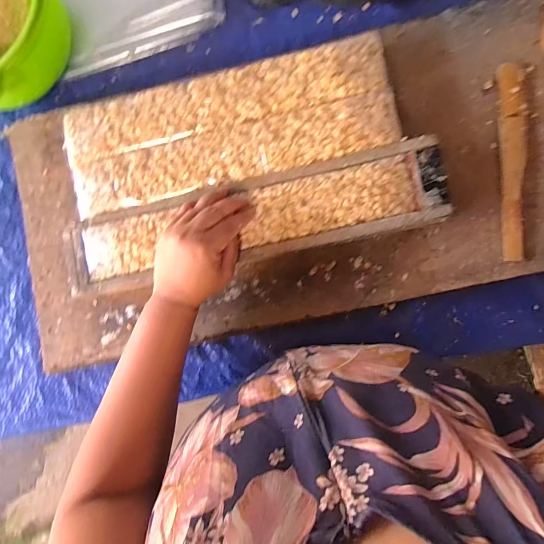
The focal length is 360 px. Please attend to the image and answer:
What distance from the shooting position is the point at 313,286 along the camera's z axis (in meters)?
0.419

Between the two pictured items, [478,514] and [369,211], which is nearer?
[478,514]

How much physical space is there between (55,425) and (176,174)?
0.353 metres

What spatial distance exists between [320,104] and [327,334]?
0.261 metres

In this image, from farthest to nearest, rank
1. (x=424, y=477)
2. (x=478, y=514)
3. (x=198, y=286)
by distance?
1. (x=198, y=286)
2. (x=424, y=477)
3. (x=478, y=514)

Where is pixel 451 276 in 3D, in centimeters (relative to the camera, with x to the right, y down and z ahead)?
(19.8, 0.5, 39.5)

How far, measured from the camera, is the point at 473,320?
413 mm

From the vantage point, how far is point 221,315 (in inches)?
16.82

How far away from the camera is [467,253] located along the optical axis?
0.397m

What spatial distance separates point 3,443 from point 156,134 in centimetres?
155.9

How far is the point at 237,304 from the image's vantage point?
0.426 metres

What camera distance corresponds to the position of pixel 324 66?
0.394 metres

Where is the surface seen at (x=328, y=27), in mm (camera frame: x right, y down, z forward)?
(72, -307, 452)

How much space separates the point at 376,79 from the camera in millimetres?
393

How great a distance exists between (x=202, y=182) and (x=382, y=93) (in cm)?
21.8

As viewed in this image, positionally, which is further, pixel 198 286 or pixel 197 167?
pixel 197 167

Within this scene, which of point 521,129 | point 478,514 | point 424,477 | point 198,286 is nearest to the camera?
point 478,514

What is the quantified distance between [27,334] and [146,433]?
0.260m

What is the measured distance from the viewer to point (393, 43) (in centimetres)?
42.1

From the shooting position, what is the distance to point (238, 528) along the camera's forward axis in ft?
0.721

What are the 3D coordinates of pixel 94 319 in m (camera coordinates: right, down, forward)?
(-0.220, 0.059, 0.445)

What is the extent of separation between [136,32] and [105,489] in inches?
20.52
